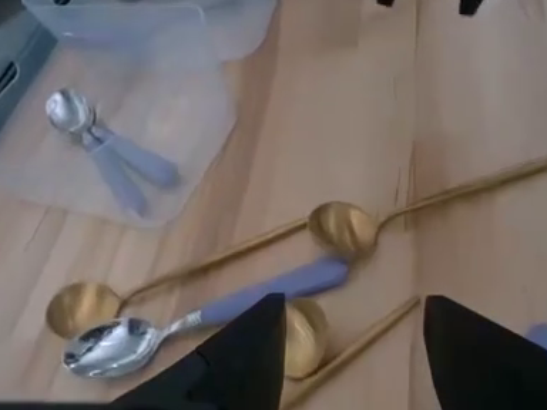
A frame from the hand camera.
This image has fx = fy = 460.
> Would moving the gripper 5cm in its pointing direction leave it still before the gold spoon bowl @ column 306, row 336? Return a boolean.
True
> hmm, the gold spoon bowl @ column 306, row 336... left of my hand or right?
Left.
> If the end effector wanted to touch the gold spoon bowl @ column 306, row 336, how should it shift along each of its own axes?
Left by 1.7cm, down by 6.8cm, forward by 10.3cm.
